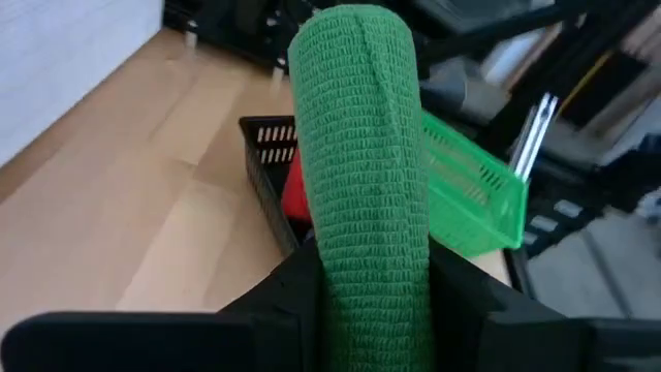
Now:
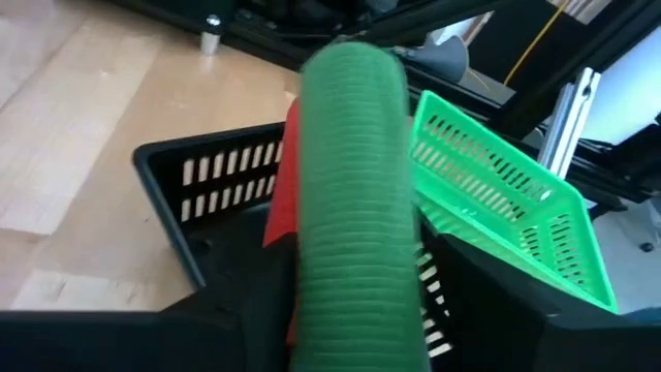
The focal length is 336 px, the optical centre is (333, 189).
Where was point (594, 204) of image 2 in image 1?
[581, 208]
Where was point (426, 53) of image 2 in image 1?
[432, 85]
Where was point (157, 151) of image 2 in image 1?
[253, 124]
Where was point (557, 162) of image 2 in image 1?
[521, 164]
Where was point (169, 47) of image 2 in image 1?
[255, 76]
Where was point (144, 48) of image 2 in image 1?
[241, 76]
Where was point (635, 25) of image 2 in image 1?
[576, 66]
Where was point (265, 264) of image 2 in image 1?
on the gripper
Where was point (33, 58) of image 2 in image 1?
[187, 81]
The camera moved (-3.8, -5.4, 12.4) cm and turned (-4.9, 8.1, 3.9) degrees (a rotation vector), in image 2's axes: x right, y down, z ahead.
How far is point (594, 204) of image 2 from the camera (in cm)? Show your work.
Match in image 1: (581, 208)
Lens distortion: small
With the camera's turn undone = (581, 208) rotated by (4.9, -8.1, -3.9) degrees = (514, 165)
Parallax in x = 514 − 594 = -80 px
Pixels from centre = 514 − 333 = 181 px
Depth = (focal length × move right − pixels from centre × move ahead) / parallax = (336 × (-3.8) − 181 × 12.4) / (-80) = (-1276.8 − 2244.4) / (-80) = -3521.2 / (-80) = 44.0 cm
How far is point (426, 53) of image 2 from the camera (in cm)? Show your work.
Match in image 1: (432, 85)
Lens distortion: small
With the camera's turn undone = (432, 85) rotated by (4.9, -8.1, -3.9) degrees = (376, 51)
Parallax in x = 376 − 426 = -50 px
Pixels from centre = 376 − 333 = 43 px
Depth = (focal length × move right − pixels from centre × move ahead) / parallax = (336 × (-3.8) − 43 × 12.4) / (-50) = (-1276.8 − 533.2) / (-50) = -1810 / (-50) = 36.2 cm
